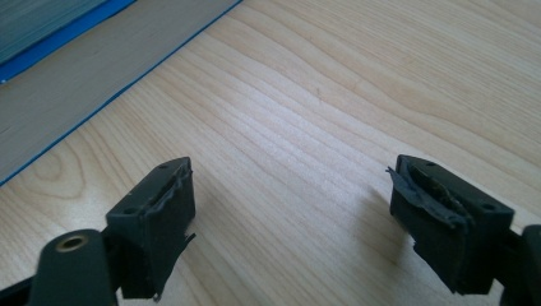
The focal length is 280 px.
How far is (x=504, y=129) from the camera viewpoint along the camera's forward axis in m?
0.123

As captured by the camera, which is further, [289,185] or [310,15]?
[310,15]

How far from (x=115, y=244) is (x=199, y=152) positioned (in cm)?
5.9

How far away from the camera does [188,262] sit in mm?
95

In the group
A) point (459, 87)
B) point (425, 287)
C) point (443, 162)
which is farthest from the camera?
point (459, 87)

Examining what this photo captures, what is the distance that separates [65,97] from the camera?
11.1 centimetres

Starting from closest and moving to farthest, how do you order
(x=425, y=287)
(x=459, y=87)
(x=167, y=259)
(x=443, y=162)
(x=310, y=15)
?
1. (x=167, y=259)
2. (x=425, y=287)
3. (x=443, y=162)
4. (x=459, y=87)
5. (x=310, y=15)

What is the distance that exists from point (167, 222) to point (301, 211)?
5.1 centimetres

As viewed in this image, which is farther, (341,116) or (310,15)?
(310,15)

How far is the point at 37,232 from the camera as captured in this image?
0.099 meters

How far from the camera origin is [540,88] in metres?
0.134

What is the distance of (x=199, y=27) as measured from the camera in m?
0.151

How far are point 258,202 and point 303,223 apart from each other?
0.019 m

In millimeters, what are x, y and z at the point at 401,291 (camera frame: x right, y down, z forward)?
(44, 45, 91)

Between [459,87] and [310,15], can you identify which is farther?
[310,15]

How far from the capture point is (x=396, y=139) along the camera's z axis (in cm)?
12.0

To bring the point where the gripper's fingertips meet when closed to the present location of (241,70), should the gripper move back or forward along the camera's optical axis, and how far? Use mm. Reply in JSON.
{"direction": "forward", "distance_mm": 27}

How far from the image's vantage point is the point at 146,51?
0.131 meters

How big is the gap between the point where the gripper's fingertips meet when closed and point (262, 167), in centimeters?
1.2

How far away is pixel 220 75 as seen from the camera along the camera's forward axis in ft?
0.451

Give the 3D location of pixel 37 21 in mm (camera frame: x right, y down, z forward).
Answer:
(-81, -47, 97)

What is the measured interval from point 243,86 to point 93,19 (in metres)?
0.065

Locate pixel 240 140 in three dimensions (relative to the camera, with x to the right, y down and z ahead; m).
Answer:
(-0.012, -0.006, 0.119)

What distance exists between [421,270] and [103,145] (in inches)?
5.21

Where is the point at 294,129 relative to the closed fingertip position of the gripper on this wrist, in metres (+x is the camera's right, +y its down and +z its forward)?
(0.002, -0.019, 0.010)

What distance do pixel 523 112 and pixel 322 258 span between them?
0.118 meters

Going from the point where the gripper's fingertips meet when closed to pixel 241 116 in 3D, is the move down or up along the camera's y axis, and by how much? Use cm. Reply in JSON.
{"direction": "up", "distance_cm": 2.5}
